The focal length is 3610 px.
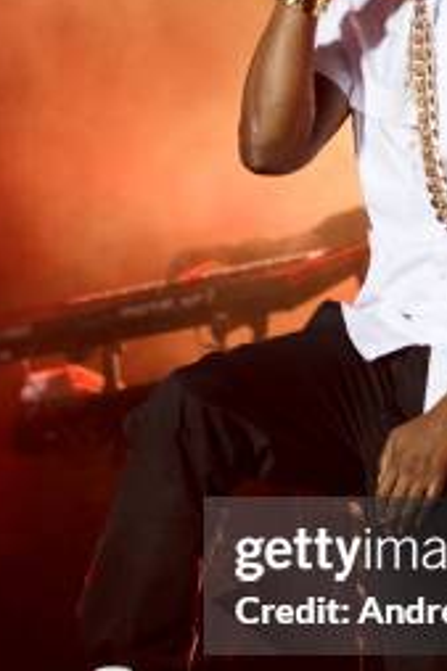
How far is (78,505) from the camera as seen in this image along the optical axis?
28.1 ft

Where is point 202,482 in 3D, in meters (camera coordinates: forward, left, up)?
(4.65, 0.03, -0.19)

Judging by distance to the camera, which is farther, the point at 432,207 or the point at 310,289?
the point at 310,289

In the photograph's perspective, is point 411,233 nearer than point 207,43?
Yes

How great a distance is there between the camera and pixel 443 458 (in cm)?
462

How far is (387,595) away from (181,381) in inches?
17.0

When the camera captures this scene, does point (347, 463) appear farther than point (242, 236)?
No

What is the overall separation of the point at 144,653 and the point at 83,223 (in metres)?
4.01

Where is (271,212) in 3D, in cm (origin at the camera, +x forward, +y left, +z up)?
(869, -11, 30)

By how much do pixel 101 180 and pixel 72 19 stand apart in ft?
1.26

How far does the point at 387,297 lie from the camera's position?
16.5 ft

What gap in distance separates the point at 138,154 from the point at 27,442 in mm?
728

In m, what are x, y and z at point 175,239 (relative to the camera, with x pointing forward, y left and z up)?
(8.55, 0.11, 0.23)

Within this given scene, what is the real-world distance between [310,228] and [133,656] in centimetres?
424

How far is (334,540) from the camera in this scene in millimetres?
6070

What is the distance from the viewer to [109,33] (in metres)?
8.49

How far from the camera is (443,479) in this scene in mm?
4628

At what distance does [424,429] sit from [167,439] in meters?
0.33

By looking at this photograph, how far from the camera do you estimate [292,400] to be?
487 cm

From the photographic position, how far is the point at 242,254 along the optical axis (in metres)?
8.58

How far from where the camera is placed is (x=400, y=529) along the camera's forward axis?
4.71 metres
